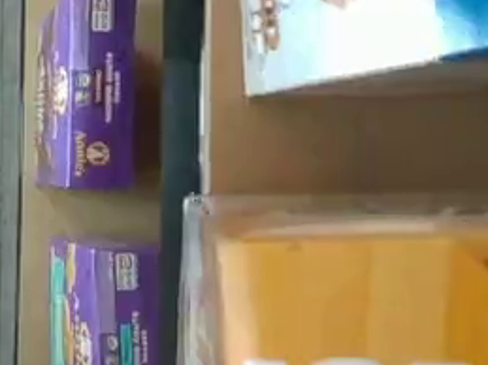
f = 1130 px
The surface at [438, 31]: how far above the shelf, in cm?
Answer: It's 13.4 cm up.
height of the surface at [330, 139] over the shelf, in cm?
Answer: It's 0.0 cm up.
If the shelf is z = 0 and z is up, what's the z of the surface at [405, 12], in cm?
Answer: Its height is 12.0 cm.
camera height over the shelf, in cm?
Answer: The camera is at 32.6 cm.
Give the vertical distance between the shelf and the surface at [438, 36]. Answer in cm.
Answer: Its height is 13.4 cm.
